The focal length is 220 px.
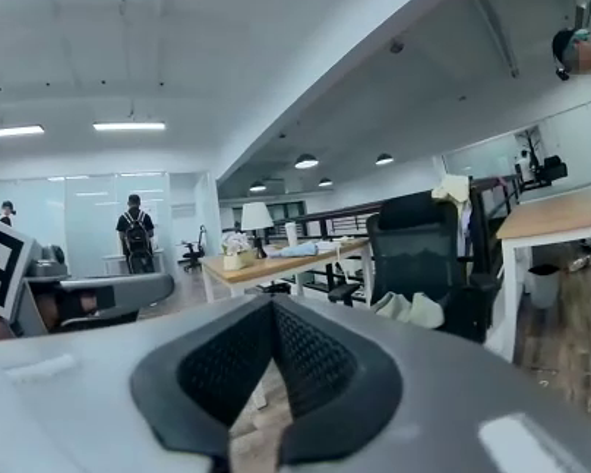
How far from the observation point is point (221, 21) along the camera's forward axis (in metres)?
1.970

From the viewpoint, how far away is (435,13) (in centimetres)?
192.3

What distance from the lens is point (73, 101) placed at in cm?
237.6

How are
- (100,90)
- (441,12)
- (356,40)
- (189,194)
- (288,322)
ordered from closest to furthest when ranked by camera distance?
(288,322) → (356,40) → (441,12) → (100,90) → (189,194)

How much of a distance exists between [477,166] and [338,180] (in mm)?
4163

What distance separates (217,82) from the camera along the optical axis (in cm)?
323.6

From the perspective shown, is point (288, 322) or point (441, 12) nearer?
point (288, 322)

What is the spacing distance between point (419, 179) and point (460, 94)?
108.81 inches

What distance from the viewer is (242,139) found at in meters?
3.222

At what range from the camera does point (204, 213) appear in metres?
4.900

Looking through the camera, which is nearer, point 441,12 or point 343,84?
point 441,12

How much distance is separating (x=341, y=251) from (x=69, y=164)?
514.3 centimetres

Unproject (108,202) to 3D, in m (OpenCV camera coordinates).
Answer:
(-3.637, -0.499, 3.442)

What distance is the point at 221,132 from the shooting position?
4.112 metres

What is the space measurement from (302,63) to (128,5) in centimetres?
237.7

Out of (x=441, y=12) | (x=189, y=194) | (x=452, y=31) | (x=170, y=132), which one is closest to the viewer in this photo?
(x=441, y=12)

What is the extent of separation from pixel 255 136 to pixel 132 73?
2.523m

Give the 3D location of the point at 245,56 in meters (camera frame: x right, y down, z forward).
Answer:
(-0.765, -2.835, 2.711)

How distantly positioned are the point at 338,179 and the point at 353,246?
6.144 meters

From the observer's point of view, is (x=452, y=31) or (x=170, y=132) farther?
(x=170, y=132)

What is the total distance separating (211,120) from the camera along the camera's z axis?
4.268 m

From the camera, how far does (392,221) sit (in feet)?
3.998

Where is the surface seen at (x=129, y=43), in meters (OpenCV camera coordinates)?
(-2.359, -2.646, 1.847)
